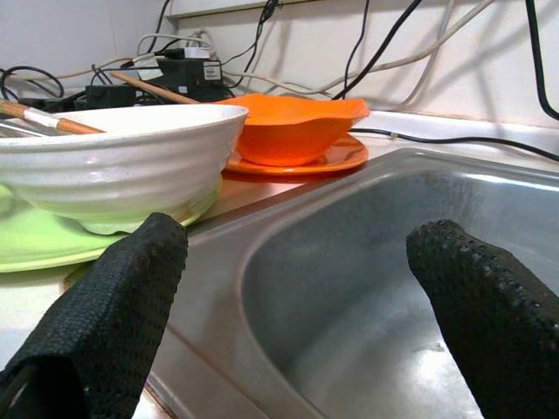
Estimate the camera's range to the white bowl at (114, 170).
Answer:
approx. 16.1 centimetres
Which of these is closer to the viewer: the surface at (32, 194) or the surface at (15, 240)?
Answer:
the surface at (32, 194)
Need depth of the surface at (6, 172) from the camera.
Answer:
approx. 16.0 centimetres
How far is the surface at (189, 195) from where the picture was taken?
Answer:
approx. 20.8 centimetres
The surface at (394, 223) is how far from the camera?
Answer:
approx. 38.7 centimetres
